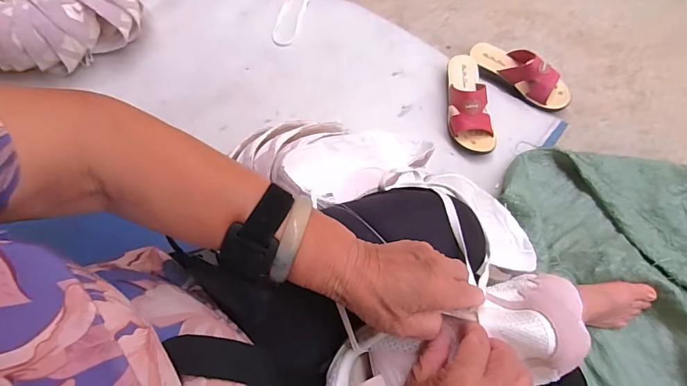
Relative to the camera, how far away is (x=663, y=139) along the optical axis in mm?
828

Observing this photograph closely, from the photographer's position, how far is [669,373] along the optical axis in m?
0.66

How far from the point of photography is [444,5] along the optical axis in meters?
0.97

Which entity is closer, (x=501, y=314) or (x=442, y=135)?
(x=501, y=314)

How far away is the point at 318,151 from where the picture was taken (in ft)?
1.86

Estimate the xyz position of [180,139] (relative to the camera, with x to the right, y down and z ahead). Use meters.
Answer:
(-0.111, -0.037, 0.274)

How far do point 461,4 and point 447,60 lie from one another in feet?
0.60

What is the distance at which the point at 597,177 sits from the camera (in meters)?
0.77

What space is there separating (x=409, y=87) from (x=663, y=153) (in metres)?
0.53

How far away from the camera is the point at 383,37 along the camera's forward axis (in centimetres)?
95.7

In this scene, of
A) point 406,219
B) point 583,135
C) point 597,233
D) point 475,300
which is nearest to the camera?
point 475,300

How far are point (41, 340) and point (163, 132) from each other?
0.14 m

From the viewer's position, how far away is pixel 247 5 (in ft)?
3.28

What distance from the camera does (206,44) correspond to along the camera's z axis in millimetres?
962

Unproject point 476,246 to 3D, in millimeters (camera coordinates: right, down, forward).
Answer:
(139, 56, 421)

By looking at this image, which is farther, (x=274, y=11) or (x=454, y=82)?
(x=274, y=11)

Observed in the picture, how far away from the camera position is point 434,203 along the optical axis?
411mm

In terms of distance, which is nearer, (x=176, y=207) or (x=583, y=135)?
(x=176, y=207)

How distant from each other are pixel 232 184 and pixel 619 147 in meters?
0.84

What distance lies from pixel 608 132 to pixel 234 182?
84.7 cm

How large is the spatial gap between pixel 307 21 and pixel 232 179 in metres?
0.83

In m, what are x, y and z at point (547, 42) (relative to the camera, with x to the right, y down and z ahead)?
(0.476, -0.350, 0.938)

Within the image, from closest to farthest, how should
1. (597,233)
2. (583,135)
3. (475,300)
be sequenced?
(475,300), (597,233), (583,135)
